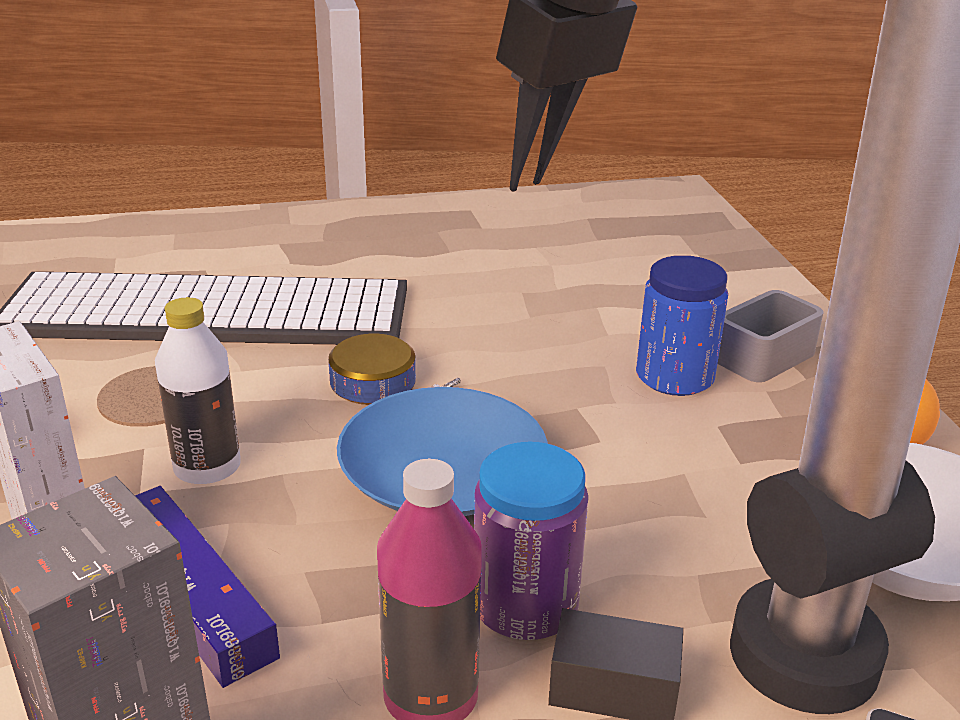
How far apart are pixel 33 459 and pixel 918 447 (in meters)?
0.690

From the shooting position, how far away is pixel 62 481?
2.390ft

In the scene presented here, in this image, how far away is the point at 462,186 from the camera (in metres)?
3.774

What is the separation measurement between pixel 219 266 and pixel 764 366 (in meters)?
0.643

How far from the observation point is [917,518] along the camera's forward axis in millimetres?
660

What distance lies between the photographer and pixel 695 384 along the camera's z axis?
1.030 meters

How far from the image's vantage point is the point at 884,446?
0.621 metres

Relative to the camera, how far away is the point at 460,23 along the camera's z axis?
3.817 meters

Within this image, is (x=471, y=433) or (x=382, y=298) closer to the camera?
(x=471, y=433)

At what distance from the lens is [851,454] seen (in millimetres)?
627

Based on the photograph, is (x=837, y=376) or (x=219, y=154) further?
(x=219, y=154)

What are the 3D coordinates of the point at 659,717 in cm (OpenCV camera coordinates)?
(11.9, 23.6, 69.8)

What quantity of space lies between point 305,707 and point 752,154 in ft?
12.109

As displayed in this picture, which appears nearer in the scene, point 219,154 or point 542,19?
point 542,19

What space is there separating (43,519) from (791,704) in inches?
19.21

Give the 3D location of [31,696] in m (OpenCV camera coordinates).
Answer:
(-0.239, 0.180, 0.563)

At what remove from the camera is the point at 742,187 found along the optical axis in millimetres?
3810
